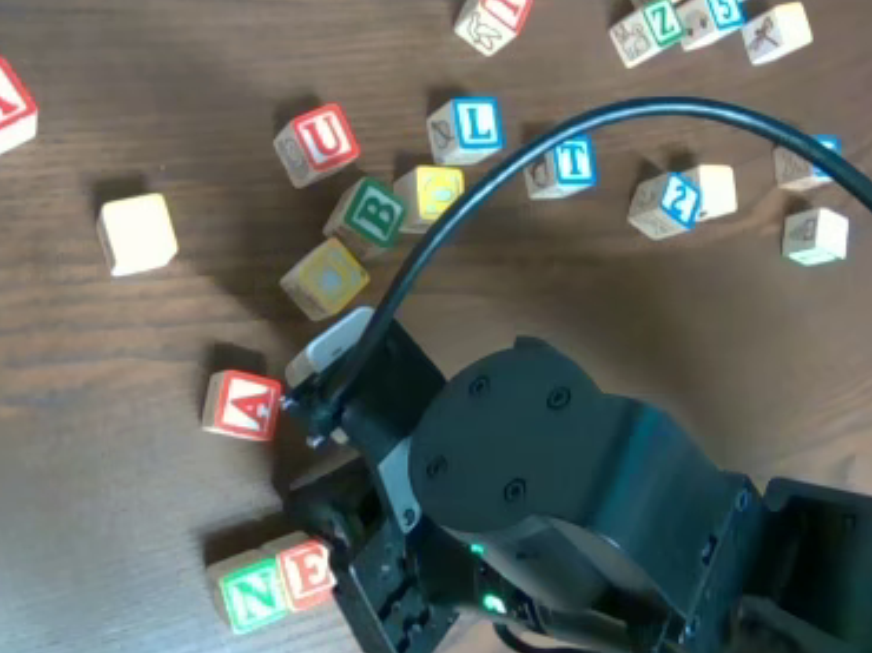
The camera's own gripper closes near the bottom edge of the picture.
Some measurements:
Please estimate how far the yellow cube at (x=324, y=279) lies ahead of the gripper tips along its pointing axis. The yellow cube at (x=324, y=279) is 307 mm ahead.
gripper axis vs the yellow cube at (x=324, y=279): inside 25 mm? No
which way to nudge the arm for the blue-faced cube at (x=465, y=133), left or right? Right, no doubt.
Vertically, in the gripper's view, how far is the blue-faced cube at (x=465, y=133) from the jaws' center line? Looks like 2 mm up.
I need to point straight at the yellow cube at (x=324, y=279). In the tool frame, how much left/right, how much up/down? Go 5 mm left and 60 mm down.
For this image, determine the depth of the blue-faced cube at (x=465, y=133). 436 mm.
